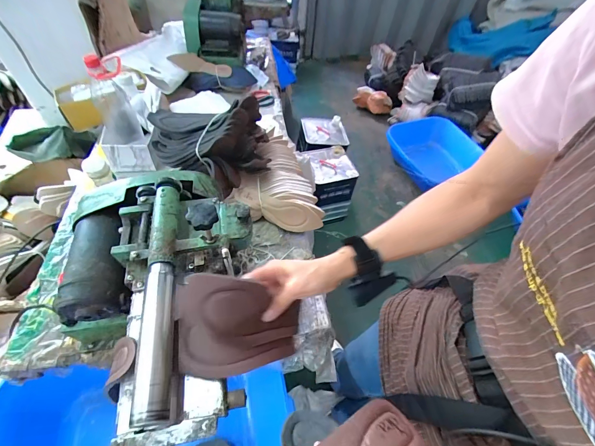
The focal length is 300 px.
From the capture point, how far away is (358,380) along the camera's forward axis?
735mm

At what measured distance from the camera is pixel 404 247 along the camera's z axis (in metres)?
0.391

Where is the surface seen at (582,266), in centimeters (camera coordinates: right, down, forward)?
(17.6, 2.7, 18.4)

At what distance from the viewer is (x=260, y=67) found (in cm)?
118.3

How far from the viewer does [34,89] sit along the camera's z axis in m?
1.051

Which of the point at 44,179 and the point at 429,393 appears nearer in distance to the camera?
the point at 429,393

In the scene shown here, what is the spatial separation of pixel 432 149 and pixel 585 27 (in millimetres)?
1719

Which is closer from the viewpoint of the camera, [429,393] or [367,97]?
[429,393]

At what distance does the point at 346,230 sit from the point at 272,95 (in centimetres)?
75.8

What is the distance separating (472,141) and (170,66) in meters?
1.714

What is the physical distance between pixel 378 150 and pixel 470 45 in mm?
1262

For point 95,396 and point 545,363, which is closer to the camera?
point 545,363

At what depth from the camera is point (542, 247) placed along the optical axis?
21.7 centimetres

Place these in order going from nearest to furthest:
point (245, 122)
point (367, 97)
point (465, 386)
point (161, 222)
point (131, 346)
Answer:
point (465, 386)
point (131, 346)
point (161, 222)
point (245, 122)
point (367, 97)

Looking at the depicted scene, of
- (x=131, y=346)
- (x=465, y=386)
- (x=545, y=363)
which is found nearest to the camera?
(x=545, y=363)

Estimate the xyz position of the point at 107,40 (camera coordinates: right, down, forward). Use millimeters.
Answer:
(-647, -621, 1009)

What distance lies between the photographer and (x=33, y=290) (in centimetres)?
61.8

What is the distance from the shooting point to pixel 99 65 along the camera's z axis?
0.656 m

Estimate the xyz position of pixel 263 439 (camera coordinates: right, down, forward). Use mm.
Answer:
(-83, 530, 726)

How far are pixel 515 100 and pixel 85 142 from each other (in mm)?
1285

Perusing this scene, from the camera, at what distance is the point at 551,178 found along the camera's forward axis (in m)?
0.225

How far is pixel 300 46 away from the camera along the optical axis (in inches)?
86.09

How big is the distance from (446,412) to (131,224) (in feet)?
1.633
